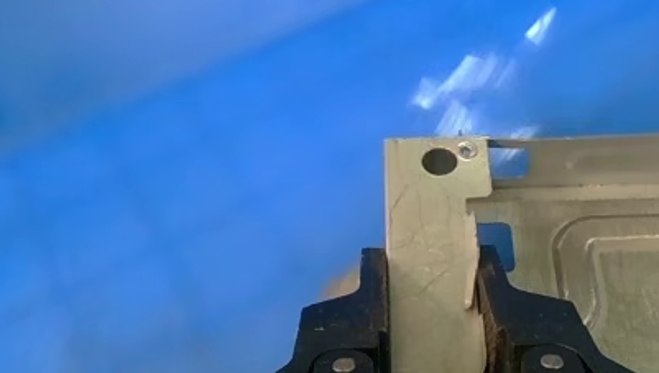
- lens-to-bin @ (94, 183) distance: 255 mm
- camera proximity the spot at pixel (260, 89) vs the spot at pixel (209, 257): the spot at pixel (209, 257)
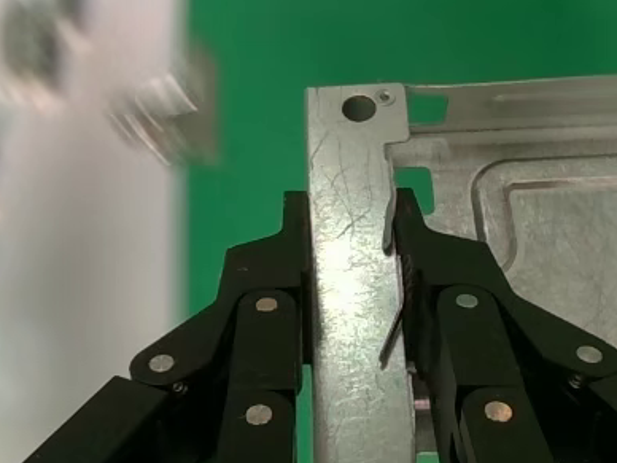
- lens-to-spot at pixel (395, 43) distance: 341 mm
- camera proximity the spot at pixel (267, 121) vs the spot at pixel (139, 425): the spot at pixel (139, 425)
